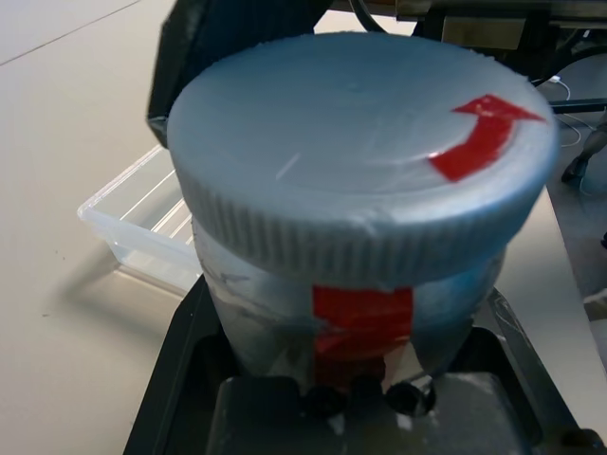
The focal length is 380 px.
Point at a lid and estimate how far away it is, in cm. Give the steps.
Location: (353, 160)
Edges: (171, 152), (550, 168)
Span in the image = √((550 − 171)² + (168 − 152)²) = 379 px
Actual span ≈ 5.8 cm
Distance from the camera = focal length × actual span / span in the image = 380 × 5.8 / 379 = 5.8 cm
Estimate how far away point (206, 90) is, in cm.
6.9
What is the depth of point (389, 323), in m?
0.062
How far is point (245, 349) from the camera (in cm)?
7.8
